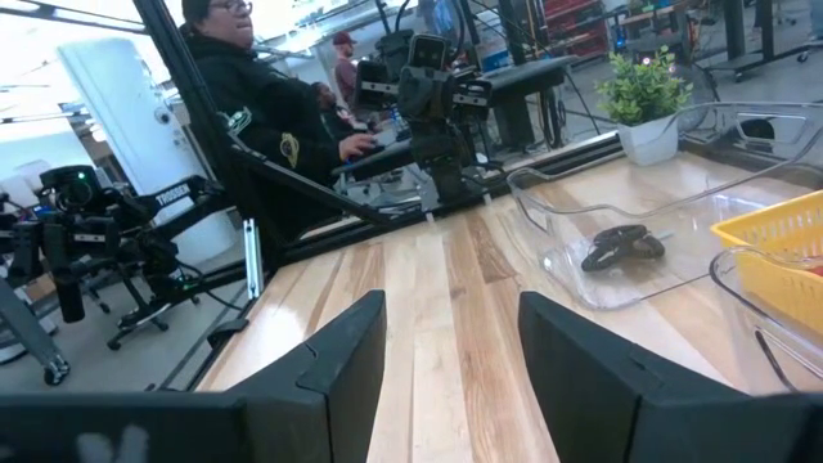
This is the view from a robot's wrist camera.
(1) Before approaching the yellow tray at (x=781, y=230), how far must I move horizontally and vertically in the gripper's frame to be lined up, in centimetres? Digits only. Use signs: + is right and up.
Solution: [29.2, -6.1]
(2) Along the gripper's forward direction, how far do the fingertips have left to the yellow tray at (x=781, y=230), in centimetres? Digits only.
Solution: 22.4
